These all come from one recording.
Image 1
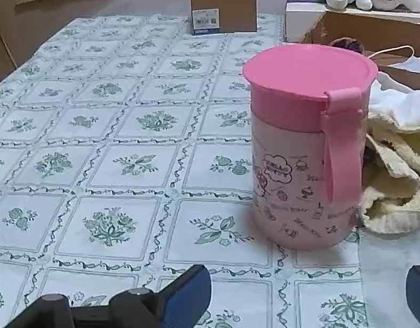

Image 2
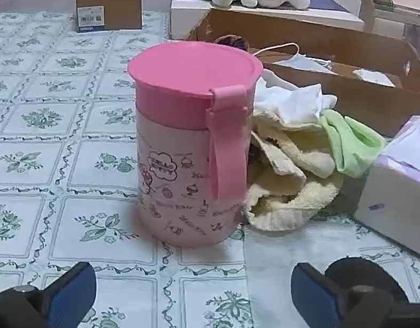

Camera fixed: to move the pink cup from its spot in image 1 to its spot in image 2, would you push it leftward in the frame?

Yes.

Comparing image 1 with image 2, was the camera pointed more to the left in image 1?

Yes.

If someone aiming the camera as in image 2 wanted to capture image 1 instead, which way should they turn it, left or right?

Left.

